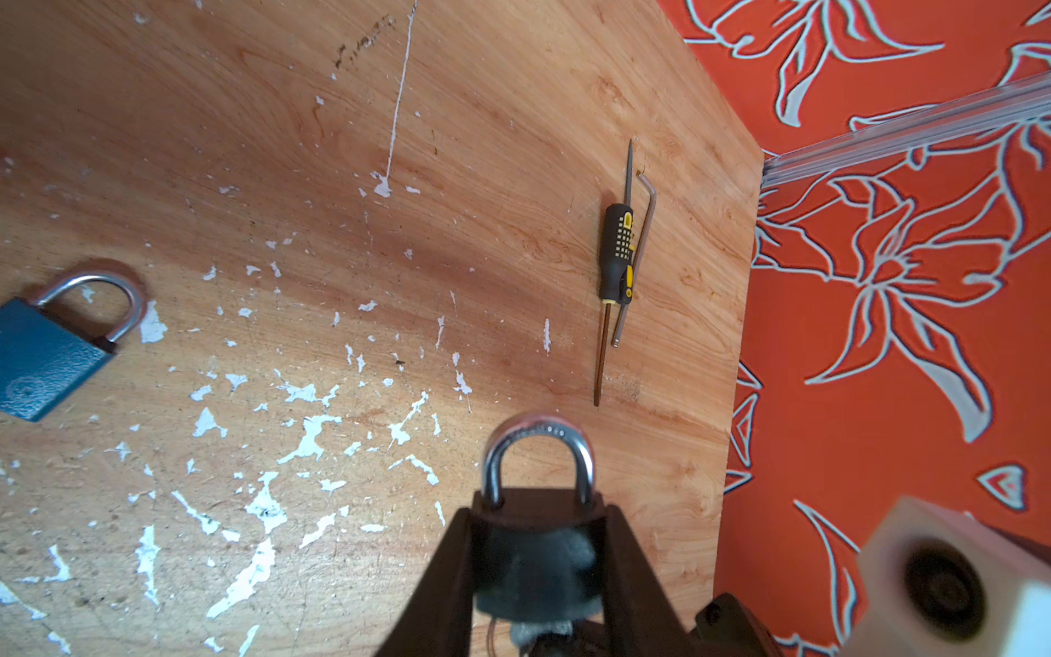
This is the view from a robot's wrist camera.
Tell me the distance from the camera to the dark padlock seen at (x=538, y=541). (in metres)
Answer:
Roughly 0.079 meters
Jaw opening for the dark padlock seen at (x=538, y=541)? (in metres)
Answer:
Roughly 0.028 meters
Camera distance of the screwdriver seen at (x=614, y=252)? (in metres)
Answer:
Roughly 0.365 meters
